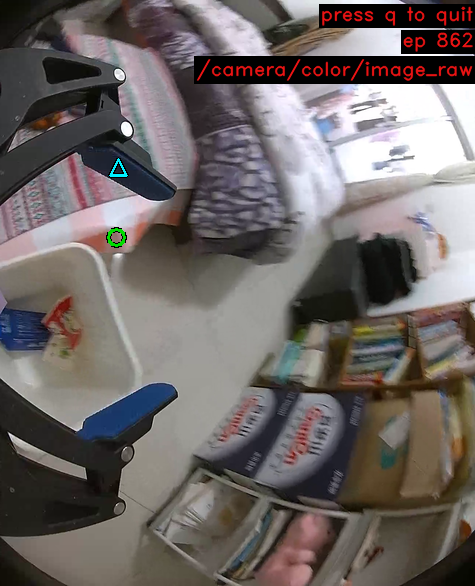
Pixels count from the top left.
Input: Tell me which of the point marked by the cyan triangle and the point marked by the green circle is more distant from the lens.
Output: The point marked by the green circle
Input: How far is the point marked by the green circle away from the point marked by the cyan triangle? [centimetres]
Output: 26.4 centimeters
